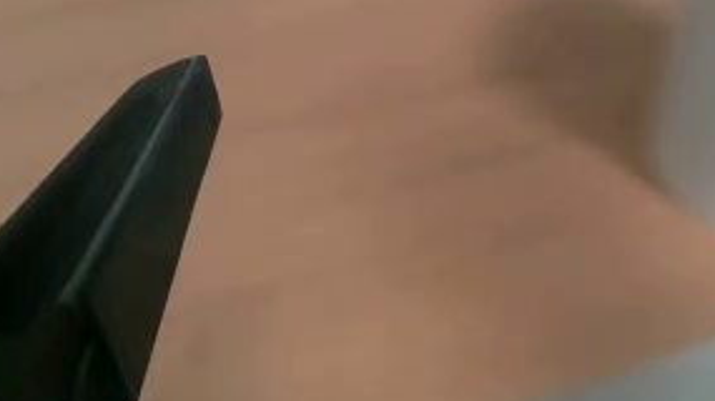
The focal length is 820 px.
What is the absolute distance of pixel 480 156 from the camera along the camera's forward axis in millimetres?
559

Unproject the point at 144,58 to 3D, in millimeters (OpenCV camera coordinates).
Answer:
(-154, -106, 617)

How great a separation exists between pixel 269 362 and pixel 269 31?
0.28 meters

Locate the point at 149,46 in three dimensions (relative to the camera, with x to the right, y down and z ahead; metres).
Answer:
(-0.158, -0.120, 0.645)

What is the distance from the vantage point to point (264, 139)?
58.3 centimetres

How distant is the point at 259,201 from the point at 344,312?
101 millimetres

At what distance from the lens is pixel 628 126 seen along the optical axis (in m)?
0.56

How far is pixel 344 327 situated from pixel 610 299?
159mm

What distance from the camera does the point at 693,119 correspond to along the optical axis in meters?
0.44

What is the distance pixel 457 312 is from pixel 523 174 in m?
0.11

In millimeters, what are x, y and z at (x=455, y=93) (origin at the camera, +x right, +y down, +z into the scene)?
(74, -79, 598)

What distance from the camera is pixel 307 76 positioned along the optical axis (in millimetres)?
618

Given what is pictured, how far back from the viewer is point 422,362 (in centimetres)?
47.4

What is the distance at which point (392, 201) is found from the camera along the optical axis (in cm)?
54.1

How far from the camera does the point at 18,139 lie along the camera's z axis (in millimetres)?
599

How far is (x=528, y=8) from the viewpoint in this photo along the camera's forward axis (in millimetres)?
651

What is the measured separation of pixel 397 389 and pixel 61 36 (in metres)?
0.40

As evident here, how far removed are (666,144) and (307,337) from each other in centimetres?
24.4
